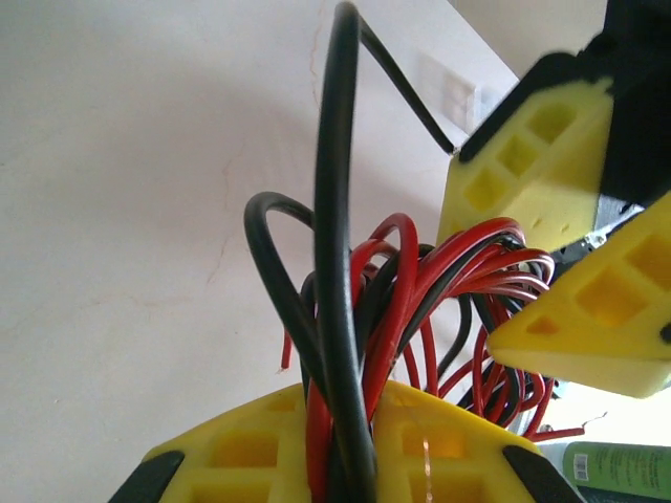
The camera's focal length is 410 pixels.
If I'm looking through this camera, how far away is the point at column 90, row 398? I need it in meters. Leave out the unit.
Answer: 0.213
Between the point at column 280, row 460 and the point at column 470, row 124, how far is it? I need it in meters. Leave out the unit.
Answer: 0.450
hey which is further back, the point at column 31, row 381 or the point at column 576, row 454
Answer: point at column 576, row 454
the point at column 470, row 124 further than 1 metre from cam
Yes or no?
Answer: no
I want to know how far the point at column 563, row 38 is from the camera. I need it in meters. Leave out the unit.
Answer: 0.535
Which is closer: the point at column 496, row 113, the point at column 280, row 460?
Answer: point at column 280, row 460
